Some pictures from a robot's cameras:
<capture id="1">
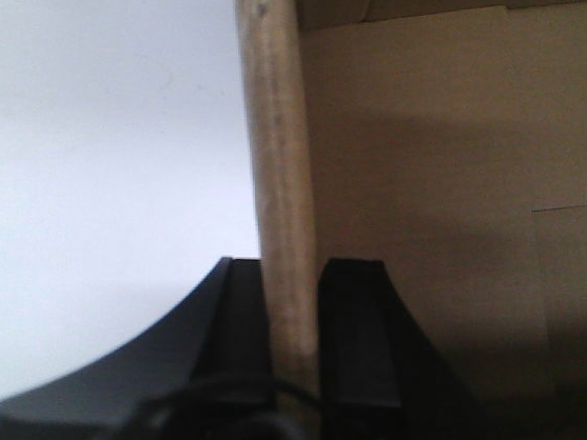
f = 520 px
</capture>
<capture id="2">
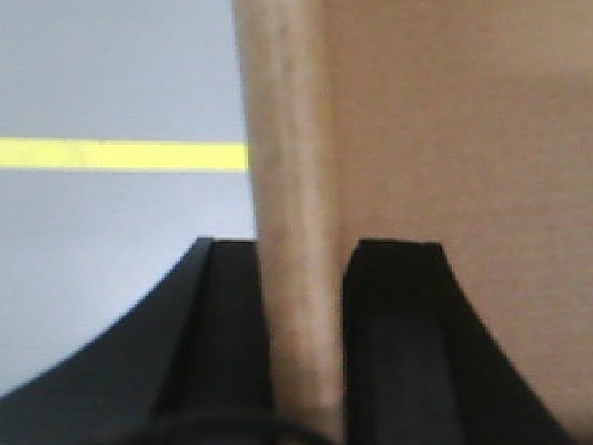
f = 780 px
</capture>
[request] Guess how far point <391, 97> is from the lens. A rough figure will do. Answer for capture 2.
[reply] 29 centimetres, roughly.
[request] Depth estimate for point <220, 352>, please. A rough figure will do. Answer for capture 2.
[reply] Roughly 9 centimetres.
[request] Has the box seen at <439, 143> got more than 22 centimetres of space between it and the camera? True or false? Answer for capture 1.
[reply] True
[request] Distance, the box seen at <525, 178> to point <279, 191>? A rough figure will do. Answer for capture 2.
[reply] Close to 23 centimetres.
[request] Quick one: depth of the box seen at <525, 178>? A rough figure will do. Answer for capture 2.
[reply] Roughly 29 centimetres from the viewpoint.
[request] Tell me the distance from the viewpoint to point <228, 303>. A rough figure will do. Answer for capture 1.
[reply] Looks like 9 centimetres.
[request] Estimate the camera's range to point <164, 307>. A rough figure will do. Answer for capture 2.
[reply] That's 9 centimetres.
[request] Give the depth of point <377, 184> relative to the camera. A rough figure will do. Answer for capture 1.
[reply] That's 30 centimetres.
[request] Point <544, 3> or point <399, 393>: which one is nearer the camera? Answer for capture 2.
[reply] Point <399, 393> is closer.
